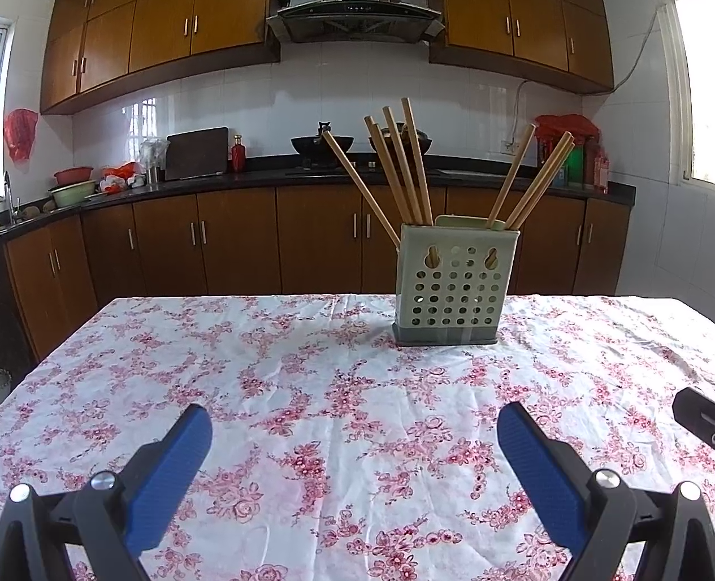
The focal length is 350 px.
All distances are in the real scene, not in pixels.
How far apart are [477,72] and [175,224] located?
1.910 metres

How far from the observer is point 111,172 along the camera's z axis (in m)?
1.726

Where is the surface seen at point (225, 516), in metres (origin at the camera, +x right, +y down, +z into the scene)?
(-0.087, 0.145, 0.179)

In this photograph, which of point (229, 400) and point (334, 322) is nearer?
point (229, 400)

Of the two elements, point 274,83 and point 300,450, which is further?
point 274,83

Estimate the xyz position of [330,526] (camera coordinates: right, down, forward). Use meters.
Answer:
(-0.017, 0.146, 0.180)

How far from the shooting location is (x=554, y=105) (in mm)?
1791

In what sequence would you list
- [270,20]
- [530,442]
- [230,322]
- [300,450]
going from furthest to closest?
[270,20] > [230,322] > [300,450] > [530,442]

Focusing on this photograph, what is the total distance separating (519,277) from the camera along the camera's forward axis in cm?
161.4

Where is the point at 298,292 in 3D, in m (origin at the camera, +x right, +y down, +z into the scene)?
(-0.275, 0.008, 1.600)

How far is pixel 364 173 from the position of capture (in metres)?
1.461

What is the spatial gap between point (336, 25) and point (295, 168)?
0.826 metres

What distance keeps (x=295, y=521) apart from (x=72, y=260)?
6.156ft

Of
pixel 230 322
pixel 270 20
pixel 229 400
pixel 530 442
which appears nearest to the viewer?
pixel 530 442

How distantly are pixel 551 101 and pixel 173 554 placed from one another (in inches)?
101.59

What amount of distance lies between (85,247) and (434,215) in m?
1.813

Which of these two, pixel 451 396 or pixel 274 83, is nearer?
pixel 451 396

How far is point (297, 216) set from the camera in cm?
147.5

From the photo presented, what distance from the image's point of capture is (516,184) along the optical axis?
4.786ft

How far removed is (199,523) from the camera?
0.557 feet

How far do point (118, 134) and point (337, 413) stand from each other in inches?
96.88

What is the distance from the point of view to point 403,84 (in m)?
1.767

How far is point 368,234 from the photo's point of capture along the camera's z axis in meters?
1.516
